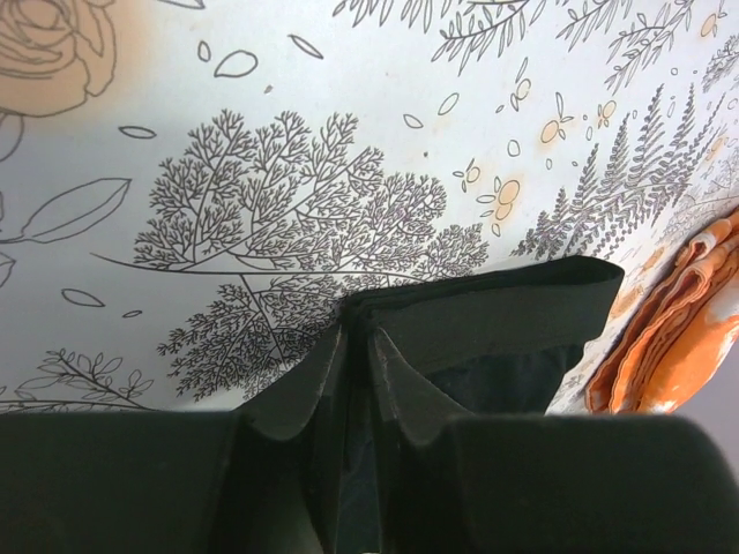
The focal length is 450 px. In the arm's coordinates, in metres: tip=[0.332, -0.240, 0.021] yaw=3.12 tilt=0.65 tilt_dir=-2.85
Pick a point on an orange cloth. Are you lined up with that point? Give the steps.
Orange cloth: at (681, 334)
Going straight down, the gripper lands at: (356, 335)
Gap right in the image ≈ 0.295 m
Gap up in the image ≈ -0.151 m
Image right, in the arm's axes = (cos(yaw), sin(yaw)) = (cos(3.12), sin(3.12)) = (-1.000, 0.022)
Image up, in the arm's axes = (-sin(yaw), cos(yaw)) = (-0.022, -1.000)
Move = gap right * image right + gap up * image up = 0.295 * (-1.000, 0.022) + (-0.151) * (-0.022, -1.000) = (-0.292, 0.157) m
New position = tip + move = (0.332, -0.240) + (-0.292, 0.157) = (0.040, -0.083) m
Distance to move = sqrt((-0.292)^2 + 0.157^2) = 0.332 m
Lined up (within 0.02 m)? 0.332 >= 0.02, so no
